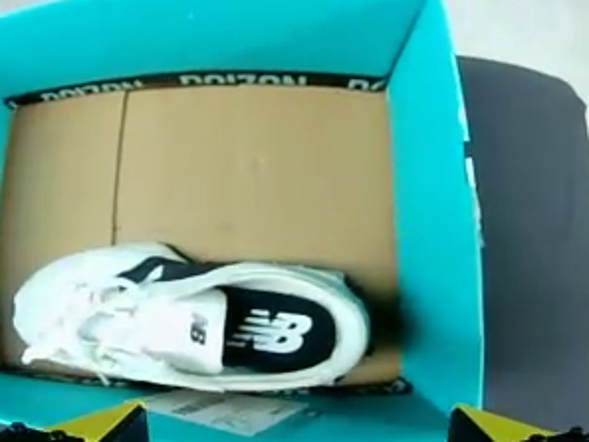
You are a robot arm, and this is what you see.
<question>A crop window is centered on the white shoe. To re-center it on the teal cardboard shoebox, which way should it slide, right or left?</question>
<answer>right</answer>
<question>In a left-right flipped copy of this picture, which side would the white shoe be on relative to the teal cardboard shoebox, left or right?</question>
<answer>right</answer>
